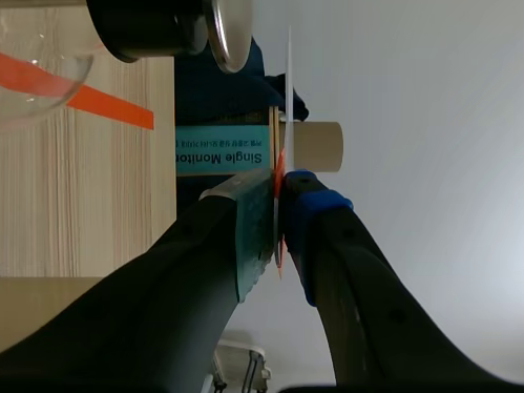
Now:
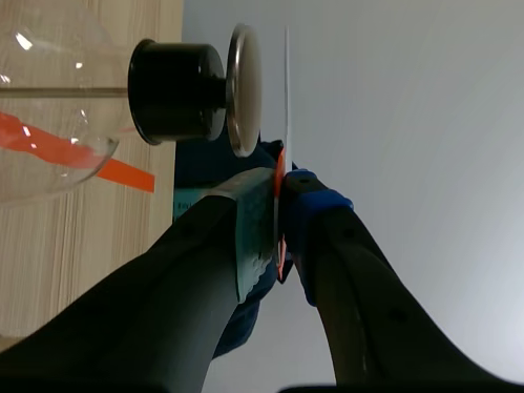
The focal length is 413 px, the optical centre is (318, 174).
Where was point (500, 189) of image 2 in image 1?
[515, 123]
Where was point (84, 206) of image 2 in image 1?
[77, 143]
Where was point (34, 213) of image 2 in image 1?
[20, 150]
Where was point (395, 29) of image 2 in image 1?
out of view
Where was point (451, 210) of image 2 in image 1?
[462, 146]
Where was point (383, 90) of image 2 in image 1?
[394, 19]
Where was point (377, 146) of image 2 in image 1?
[387, 80]
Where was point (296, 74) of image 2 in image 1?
[301, 2]
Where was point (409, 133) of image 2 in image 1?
[421, 66]
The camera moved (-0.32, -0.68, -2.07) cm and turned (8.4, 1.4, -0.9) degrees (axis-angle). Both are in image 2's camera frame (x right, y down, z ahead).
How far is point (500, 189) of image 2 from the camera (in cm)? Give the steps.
Same point in image 1: (515, 123)
Lens distortion: small
Corrected for the turn = (515, 123) rotated by (-8.4, -1.4, 0.9) degrees = (502, 187)
Disparity in x = 502 - 500 = 2 px, too small to triangulate
Depth: about 119.7 cm
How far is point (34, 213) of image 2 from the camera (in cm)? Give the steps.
Same point in image 1: (20, 150)
Lens distortion: too large to triangulate
Depth: about 26.2 cm
